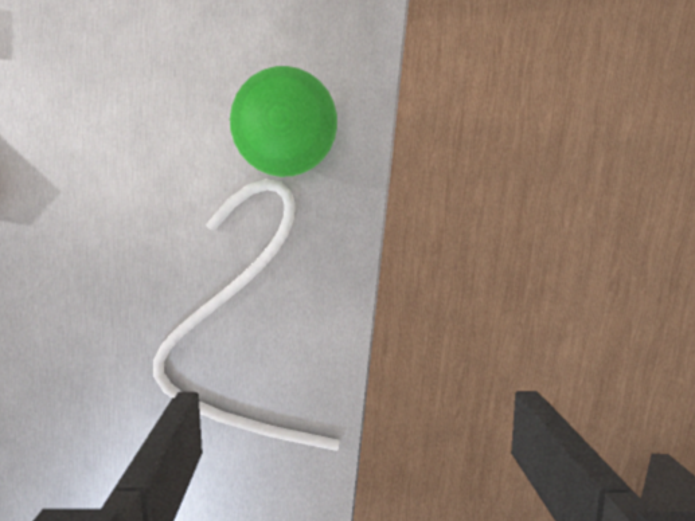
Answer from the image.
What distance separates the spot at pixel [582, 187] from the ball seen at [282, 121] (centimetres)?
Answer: Roughly 117.8cm
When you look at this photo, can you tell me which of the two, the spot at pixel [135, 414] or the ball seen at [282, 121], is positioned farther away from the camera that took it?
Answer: The spot at pixel [135, 414]
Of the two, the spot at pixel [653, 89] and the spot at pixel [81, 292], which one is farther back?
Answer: The spot at pixel [653, 89]
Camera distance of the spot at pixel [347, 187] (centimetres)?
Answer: Roughly 25.3cm
